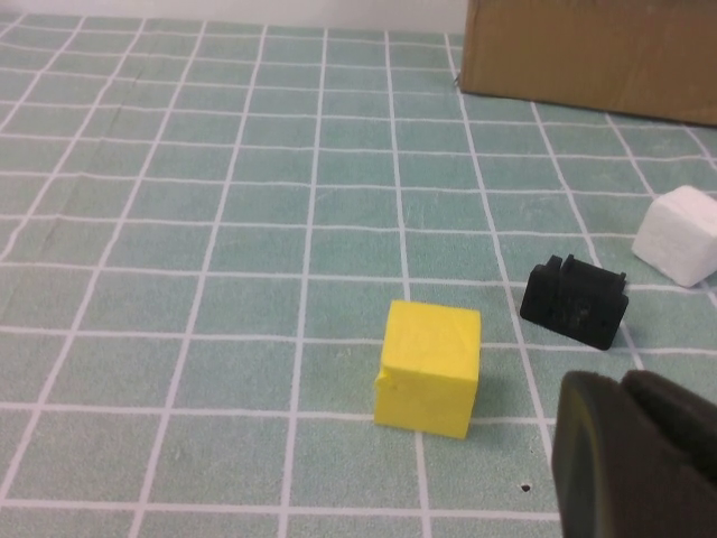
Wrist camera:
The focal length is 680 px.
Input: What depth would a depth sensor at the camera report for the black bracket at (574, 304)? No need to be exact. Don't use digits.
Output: twenty-nine centimetres
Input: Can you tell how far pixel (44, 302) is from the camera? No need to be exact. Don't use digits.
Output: thirty-one centimetres
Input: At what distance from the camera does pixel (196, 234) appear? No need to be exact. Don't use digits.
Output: thirty-five centimetres
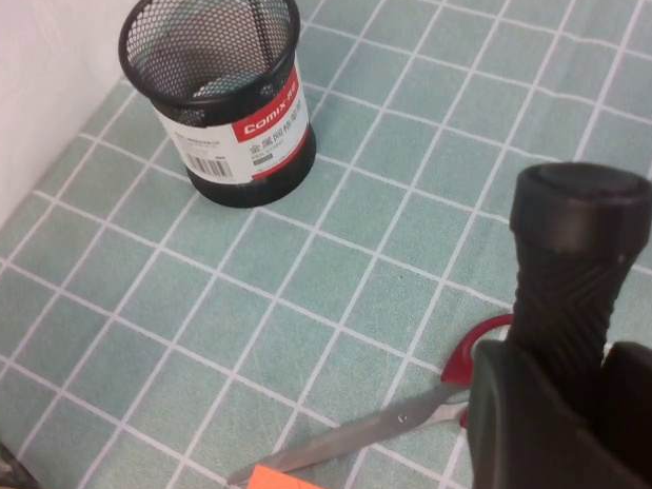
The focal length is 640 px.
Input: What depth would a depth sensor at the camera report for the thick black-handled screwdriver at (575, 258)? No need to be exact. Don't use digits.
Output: ten centimetres
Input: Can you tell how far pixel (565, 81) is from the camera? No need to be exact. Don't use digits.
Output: forty-two centimetres
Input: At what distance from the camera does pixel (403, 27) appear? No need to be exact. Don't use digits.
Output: forty-six centimetres
